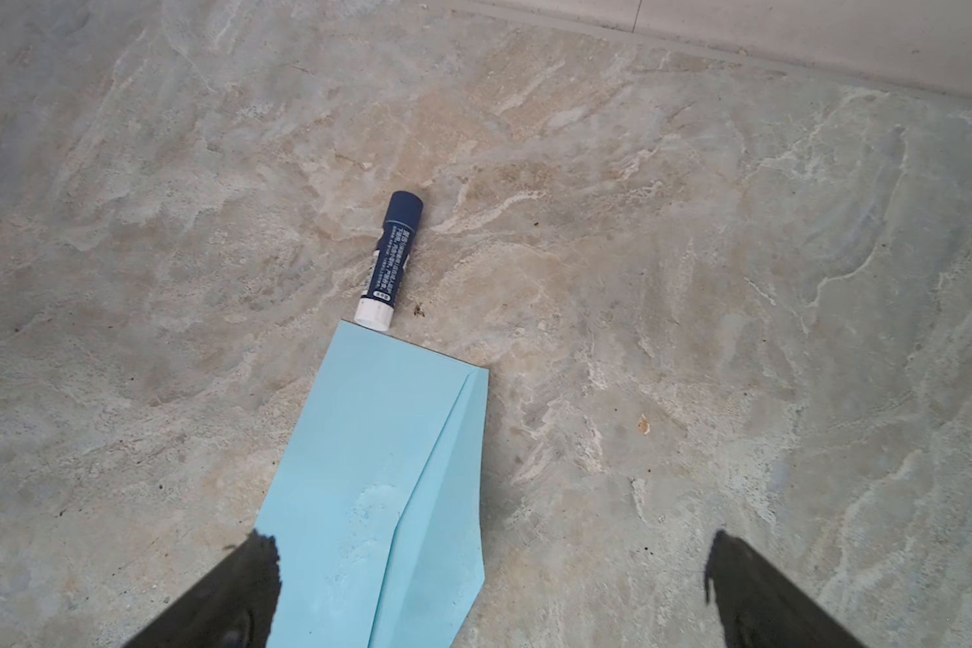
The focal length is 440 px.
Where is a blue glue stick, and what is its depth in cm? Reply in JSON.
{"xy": [376, 305], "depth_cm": 30.7}
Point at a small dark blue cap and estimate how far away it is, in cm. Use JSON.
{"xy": [406, 205], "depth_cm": 32.9}
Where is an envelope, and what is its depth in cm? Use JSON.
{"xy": [367, 517], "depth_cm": 28.7}
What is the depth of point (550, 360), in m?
0.313
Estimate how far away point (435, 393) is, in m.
0.310
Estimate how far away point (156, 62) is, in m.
0.416
